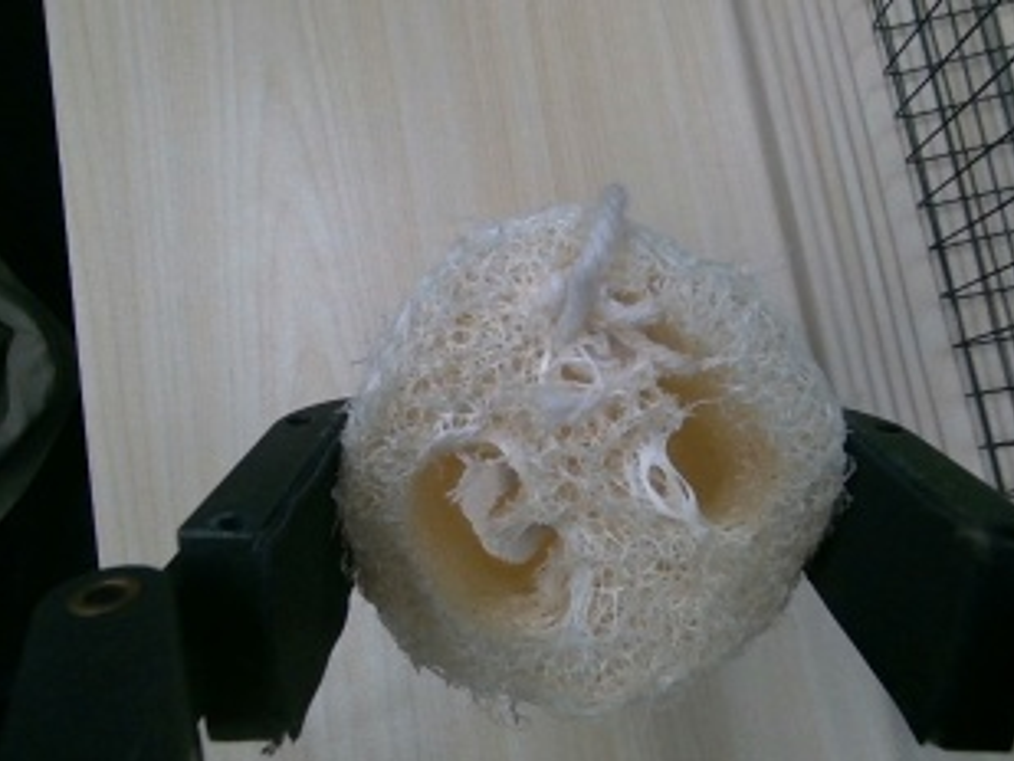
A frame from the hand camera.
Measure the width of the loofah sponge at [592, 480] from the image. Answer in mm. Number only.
50
